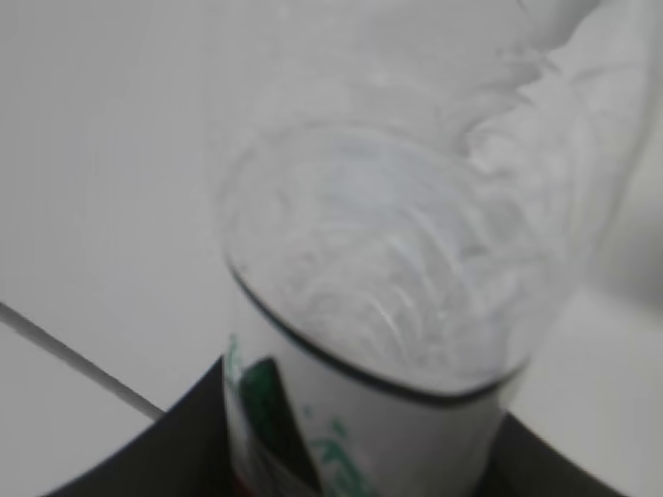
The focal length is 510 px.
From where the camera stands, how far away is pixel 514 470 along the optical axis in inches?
2.83

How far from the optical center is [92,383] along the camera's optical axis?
0.946ft

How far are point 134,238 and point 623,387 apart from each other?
245 millimetres

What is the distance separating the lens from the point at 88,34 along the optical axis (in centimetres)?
23.7

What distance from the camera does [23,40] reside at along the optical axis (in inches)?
8.85

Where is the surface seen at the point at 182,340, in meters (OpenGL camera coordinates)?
(-0.090, -0.066, -0.309)

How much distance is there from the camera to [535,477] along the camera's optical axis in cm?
7.0

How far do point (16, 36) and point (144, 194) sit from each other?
0.09m

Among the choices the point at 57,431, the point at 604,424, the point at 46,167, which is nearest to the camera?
the point at 604,424

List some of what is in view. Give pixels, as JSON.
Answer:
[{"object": "Nongfu Spring mineral water bottle", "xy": [384, 343]}]

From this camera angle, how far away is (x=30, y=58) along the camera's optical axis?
228 millimetres

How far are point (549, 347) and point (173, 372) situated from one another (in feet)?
0.70

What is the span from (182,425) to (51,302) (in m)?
0.21

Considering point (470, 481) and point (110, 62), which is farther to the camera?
point (110, 62)

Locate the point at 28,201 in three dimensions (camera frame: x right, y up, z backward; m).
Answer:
(-0.143, 0.014, -0.243)

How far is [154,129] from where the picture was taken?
0.866ft

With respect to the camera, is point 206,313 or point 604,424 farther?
point 206,313

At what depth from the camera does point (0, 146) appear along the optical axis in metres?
0.23
